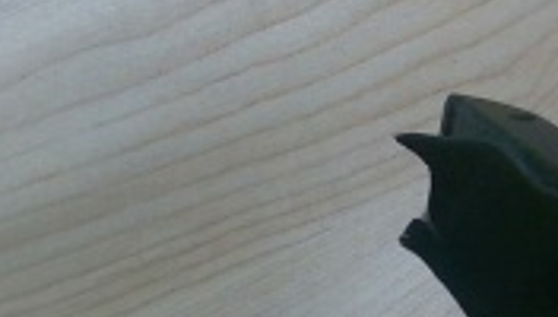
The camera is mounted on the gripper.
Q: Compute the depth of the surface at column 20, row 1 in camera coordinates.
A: 0.179 m
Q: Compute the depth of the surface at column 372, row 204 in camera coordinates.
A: 0.188 m
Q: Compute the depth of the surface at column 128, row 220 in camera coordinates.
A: 0.176 m
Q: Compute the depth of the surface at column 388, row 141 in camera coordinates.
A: 0.191 m
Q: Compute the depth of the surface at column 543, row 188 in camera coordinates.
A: 0.089 m
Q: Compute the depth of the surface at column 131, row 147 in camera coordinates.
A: 0.179 m
